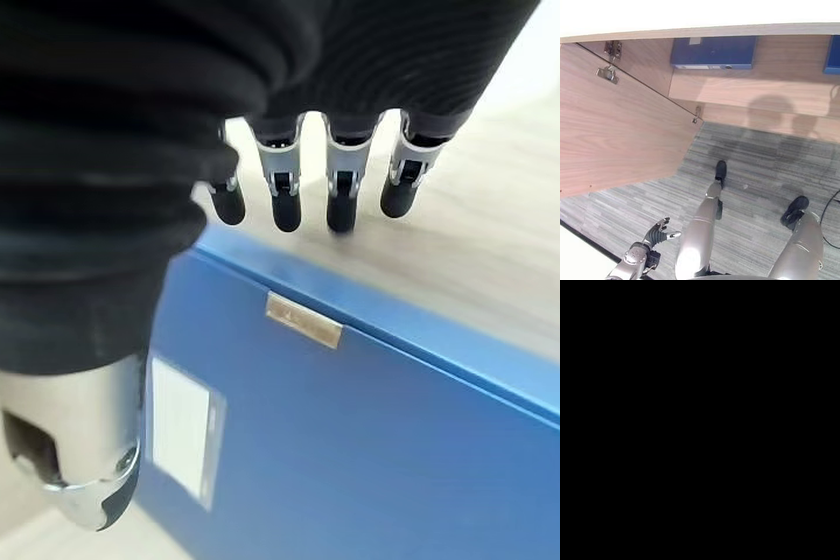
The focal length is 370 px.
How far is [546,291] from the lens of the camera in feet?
0.460

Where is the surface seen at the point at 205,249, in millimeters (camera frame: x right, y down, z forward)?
(-30, -13, 150)

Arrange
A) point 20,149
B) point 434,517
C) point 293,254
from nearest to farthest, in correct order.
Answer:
1. point 20,149
2. point 434,517
3. point 293,254

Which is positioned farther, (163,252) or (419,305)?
(419,305)

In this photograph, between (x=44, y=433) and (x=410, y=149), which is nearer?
(x=44, y=433)

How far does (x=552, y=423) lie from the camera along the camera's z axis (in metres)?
0.092

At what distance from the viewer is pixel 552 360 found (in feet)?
0.403

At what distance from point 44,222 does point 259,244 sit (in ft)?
0.401

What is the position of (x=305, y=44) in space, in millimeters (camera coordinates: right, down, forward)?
(4, -36, 59)

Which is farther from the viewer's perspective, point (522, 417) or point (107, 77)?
point (522, 417)

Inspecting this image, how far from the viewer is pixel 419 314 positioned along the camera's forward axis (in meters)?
0.131

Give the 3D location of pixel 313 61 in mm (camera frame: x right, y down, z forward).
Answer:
(6, -38, 67)

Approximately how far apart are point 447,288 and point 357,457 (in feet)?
0.242

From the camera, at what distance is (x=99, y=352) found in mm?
60

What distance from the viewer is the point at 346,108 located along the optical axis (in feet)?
0.286

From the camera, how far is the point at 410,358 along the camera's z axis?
0.112 meters

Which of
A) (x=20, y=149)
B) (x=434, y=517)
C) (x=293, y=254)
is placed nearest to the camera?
(x=20, y=149)

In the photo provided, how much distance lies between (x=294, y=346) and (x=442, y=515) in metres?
0.074

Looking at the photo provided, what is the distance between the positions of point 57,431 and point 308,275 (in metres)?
0.099

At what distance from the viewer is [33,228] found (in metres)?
0.044

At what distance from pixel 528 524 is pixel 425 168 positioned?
11.6 cm

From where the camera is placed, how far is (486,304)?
0.139m

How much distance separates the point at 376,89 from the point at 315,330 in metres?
0.076
